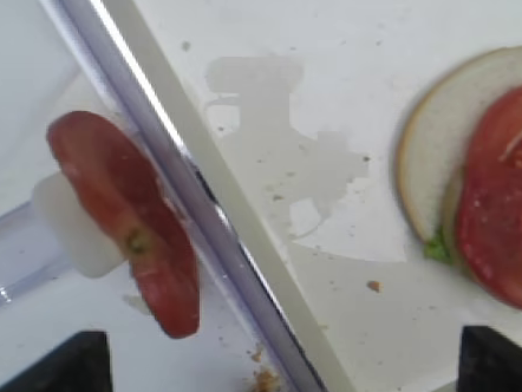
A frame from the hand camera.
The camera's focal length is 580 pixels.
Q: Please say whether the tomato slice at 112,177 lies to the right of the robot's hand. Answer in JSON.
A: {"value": false}
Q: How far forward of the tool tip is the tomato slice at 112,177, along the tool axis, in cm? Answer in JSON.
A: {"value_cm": 8.8}
